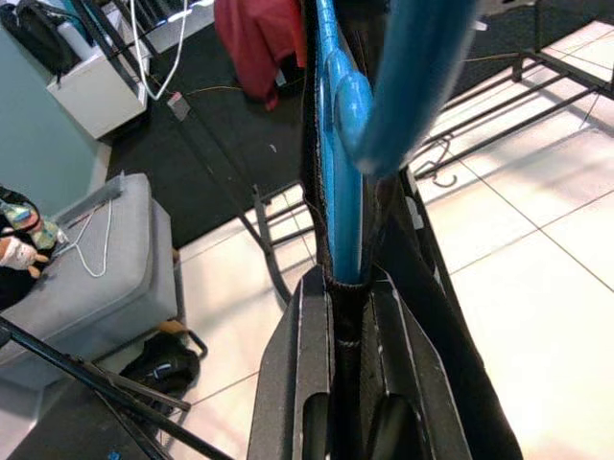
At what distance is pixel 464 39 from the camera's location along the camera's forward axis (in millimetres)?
66

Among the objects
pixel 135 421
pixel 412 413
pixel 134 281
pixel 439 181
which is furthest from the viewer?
pixel 439 181

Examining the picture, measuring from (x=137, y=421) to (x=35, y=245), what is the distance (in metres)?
0.62

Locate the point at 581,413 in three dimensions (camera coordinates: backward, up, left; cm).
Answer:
(-73.4, -35.5, -51.8)

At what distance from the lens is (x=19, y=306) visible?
0.96 m

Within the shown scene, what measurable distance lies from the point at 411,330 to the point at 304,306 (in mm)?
22

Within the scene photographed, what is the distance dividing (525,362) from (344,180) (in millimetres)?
905

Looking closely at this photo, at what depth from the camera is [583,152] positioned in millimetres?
1091

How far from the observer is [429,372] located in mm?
69

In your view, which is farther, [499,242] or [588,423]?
[499,242]

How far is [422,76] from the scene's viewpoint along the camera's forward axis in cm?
6.6

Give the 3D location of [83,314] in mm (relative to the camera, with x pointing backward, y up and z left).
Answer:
(-909, -206, 537)

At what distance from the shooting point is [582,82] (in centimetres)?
110.1

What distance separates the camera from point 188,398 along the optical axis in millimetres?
1037

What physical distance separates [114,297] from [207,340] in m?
0.33

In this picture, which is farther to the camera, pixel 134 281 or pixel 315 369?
pixel 134 281

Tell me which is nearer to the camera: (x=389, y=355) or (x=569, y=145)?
(x=389, y=355)

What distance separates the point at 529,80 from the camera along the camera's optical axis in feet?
4.42

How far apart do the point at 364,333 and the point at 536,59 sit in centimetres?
146.7

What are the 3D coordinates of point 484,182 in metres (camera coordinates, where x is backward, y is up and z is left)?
(-1.157, 0.137, -0.521)

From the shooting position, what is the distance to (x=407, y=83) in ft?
0.22

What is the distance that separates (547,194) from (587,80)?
35.3 centimetres

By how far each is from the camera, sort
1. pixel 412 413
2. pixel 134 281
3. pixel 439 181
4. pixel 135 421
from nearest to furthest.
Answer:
1. pixel 412 413
2. pixel 135 421
3. pixel 134 281
4. pixel 439 181
